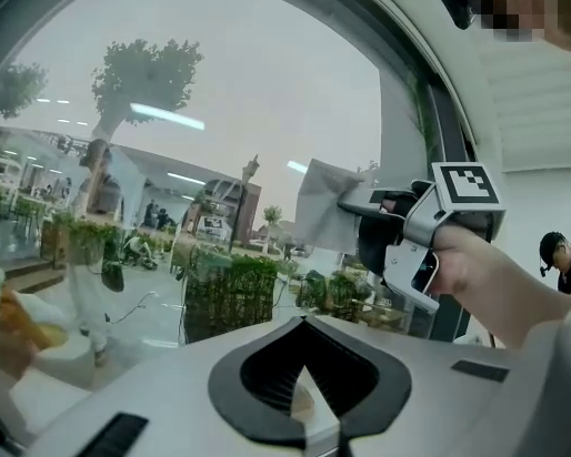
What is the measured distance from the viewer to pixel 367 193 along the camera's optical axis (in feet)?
0.66

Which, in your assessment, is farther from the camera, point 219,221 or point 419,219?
point 219,221

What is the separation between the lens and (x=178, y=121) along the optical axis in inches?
15.98

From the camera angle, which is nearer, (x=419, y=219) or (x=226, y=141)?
(x=419, y=219)

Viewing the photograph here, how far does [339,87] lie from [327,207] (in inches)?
31.81

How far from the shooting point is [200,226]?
1.454 feet

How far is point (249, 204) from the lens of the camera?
50.0 centimetres

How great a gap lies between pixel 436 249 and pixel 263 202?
1.504 feet

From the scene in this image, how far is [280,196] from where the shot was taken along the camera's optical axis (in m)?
0.54

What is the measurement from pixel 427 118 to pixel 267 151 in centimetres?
111.0

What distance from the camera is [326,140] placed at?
2.023 feet

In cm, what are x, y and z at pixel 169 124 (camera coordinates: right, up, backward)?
(-34.0, 30.2, -39.7)

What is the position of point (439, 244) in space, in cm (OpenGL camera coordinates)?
(14.7, -1.4, -12.3)

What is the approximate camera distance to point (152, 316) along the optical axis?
0.39m

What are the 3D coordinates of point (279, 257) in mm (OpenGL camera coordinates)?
(-20, -94, -530)

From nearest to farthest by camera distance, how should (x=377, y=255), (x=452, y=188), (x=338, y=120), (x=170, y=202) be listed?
1. (x=452, y=188)
2. (x=377, y=255)
3. (x=170, y=202)
4. (x=338, y=120)

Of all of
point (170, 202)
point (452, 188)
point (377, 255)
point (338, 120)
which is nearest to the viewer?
point (452, 188)

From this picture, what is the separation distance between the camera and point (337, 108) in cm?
64.5

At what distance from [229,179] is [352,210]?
380mm

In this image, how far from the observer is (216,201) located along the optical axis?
1.509 ft

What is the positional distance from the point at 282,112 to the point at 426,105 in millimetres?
1069

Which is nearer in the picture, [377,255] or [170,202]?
[377,255]

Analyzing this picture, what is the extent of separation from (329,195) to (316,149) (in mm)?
444
